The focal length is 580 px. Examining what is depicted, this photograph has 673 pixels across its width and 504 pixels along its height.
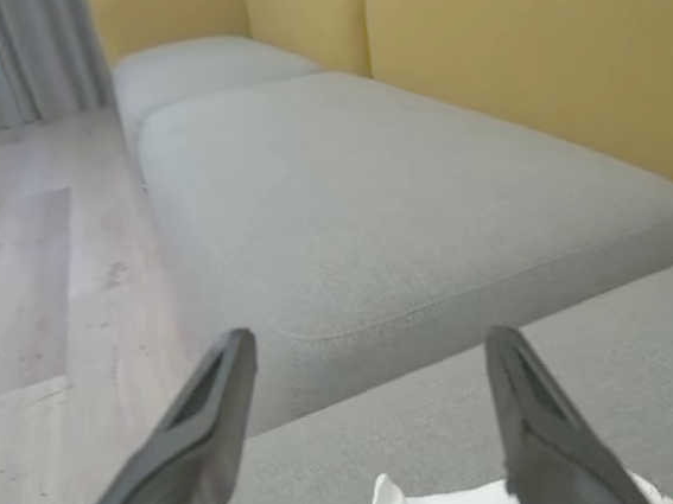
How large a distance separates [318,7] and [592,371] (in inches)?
63.13

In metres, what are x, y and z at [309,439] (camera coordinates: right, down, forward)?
(-0.017, 0.116, 0.351)

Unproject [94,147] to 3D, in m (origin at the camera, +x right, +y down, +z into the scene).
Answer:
(-1.022, -0.438, 2.541)

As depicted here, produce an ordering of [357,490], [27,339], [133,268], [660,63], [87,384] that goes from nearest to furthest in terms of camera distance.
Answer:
[357,490] → [660,63] → [87,384] → [27,339] → [133,268]

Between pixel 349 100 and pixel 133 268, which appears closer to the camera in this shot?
pixel 349 100

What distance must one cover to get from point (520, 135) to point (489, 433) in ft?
2.002

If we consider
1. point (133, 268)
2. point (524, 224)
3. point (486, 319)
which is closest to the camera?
point (486, 319)

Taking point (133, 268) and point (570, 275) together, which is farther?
point (133, 268)

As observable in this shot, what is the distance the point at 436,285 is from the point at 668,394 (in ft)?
0.812

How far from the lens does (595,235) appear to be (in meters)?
0.591

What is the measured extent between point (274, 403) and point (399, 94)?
79.0 centimetres

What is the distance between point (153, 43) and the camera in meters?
2.494

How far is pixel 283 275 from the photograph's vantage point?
0.582 m

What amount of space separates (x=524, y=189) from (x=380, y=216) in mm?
172

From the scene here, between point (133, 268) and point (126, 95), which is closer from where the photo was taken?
point (133, 268)

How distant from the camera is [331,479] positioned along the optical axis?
1.015 ft

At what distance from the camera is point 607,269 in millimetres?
580

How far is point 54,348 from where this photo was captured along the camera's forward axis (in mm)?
1173

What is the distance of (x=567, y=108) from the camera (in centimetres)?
88.8

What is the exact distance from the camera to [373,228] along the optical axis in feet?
2.037

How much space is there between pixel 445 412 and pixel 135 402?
774mm

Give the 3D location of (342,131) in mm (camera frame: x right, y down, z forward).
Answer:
(10, -188, 928)

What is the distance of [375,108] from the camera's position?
40.91 inches
